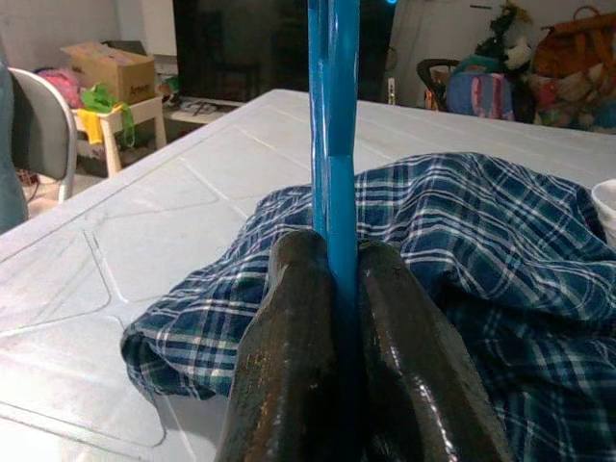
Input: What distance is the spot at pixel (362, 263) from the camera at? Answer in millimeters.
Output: ~80 millimeters.
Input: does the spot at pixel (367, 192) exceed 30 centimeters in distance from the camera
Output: No.
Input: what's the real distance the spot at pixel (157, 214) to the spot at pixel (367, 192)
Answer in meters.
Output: ~0.215 meters.
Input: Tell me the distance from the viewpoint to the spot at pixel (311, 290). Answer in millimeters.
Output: ~70 millimeters.
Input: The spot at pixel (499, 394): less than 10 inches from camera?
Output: Yes.
